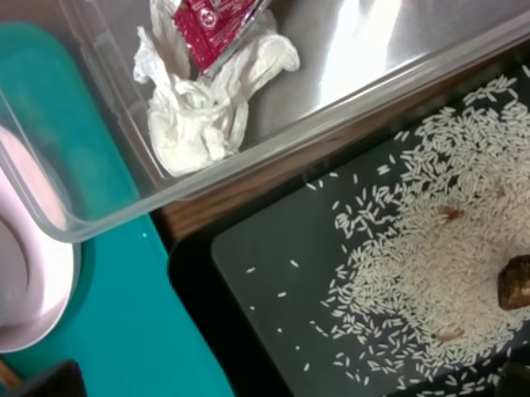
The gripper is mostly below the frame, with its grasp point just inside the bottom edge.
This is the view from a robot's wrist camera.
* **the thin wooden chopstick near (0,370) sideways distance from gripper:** Left by 24 cm
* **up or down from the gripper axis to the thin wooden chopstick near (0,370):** Down
